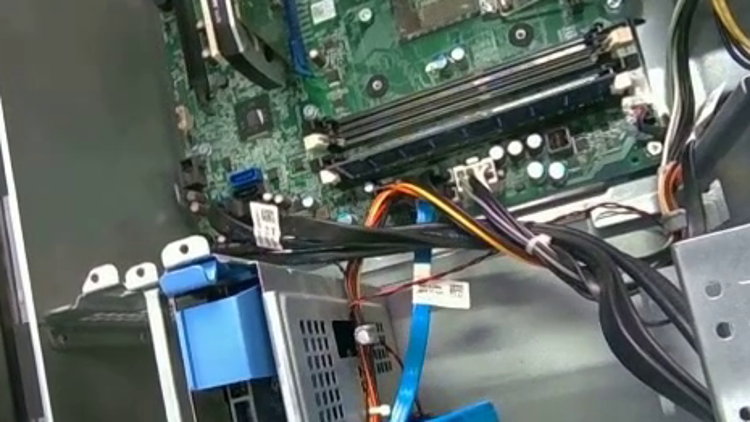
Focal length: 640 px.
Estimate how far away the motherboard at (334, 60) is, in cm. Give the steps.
Physical size ≈ 25.2 cm
Opposite edges: (171, 71), (635, 41)
Size in the image = sqrt((635 - 171)^2 + (71 - 41)^2) = 465 px
Distance from the camera = focal length * physical size / size in the image = 640 * 25.2 / 465 = 34.7 cm
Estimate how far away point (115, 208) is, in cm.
29.7
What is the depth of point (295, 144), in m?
0.349
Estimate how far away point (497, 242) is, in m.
0.259
